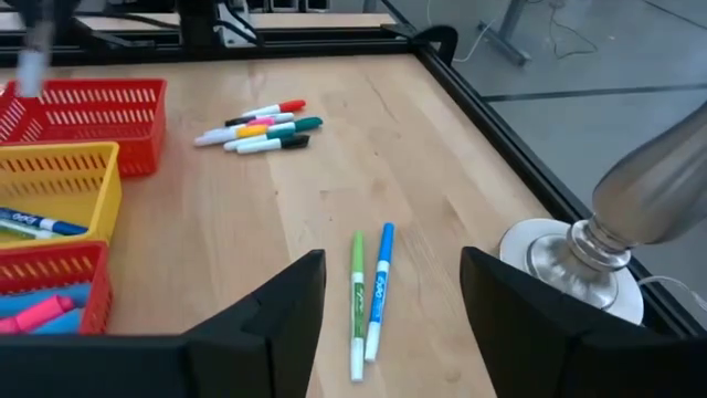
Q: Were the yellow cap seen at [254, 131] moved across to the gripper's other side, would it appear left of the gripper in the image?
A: no
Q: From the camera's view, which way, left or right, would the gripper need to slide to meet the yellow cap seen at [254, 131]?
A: left
